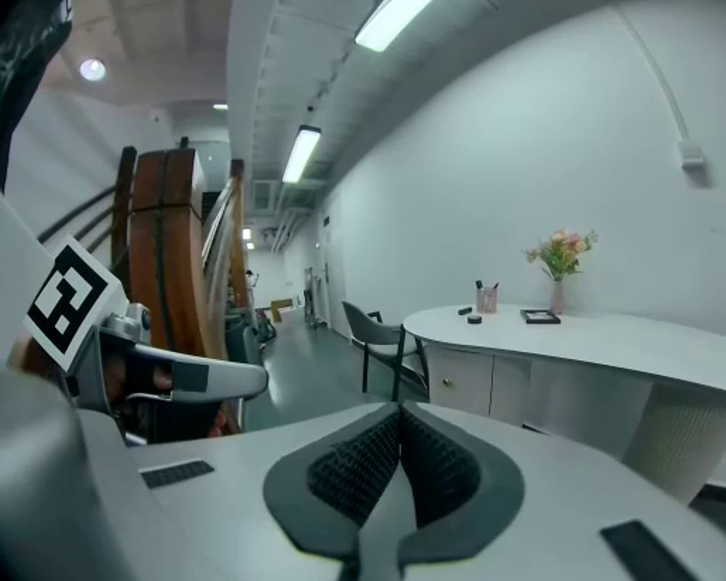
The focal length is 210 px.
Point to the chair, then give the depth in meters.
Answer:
(379, 341), 1.307 meters

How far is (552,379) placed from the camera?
71.3 centimetres

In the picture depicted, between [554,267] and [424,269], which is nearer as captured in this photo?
[554,267]

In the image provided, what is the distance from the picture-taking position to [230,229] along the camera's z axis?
6.791 feet

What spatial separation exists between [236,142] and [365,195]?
5.243ft

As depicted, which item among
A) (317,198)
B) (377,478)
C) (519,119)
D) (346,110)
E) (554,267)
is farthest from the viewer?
(317,198)

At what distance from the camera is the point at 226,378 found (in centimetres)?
13.5

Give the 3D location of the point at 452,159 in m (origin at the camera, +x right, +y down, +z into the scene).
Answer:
(0.537, -0.836, 1.144)

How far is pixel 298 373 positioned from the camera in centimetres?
226.6

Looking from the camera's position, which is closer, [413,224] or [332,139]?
[413,224]

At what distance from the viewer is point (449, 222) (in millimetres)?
1239

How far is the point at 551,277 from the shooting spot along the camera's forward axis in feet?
2.140

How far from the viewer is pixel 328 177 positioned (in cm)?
333.7

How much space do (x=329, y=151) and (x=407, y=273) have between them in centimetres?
236.5

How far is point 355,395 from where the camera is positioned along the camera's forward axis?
1.728 meters

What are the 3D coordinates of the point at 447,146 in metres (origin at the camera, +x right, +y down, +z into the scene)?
(0.515, -0.949, 1.168)

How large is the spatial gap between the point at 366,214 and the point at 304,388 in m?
1.872

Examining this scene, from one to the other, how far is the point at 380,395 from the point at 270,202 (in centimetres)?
410.1
